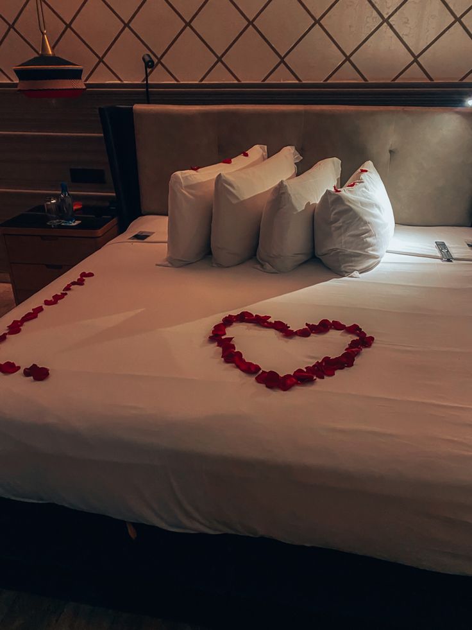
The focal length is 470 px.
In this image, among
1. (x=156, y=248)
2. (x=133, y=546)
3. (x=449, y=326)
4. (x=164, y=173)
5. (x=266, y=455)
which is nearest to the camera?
(x=266, y=455)

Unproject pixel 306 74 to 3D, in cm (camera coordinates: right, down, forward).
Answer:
(36, -125, 244)

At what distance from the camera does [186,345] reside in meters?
1.34

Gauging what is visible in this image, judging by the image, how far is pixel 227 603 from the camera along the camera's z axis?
1.14 meters

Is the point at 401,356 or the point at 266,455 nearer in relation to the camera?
the point at 266,455

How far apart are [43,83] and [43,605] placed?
214 cm

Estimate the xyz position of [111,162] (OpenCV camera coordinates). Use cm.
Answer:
(-68, -83, 258)

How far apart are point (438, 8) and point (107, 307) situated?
6.90 ft

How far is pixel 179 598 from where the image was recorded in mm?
1170

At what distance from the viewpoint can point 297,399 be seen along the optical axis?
1104 mm

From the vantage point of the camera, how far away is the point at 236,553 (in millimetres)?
1138

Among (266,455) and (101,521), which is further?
(101,521)

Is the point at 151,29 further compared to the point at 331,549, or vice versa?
the point at 151,29

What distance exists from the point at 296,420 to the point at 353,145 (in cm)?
174

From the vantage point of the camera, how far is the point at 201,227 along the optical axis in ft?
6.28

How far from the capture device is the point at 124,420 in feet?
3.53

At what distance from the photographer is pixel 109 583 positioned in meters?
1.20

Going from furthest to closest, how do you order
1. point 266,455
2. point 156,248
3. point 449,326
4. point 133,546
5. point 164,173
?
1. point 164,173
2. point 156,248
3. point 449,326
4. point 133,546
5. point 266,455

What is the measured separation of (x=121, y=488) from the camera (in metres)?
1.07

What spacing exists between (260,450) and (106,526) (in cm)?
49

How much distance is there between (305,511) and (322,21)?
2312 millimetres

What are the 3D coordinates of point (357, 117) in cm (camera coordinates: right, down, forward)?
(59, -96, 230)

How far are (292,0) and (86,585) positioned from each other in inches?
102
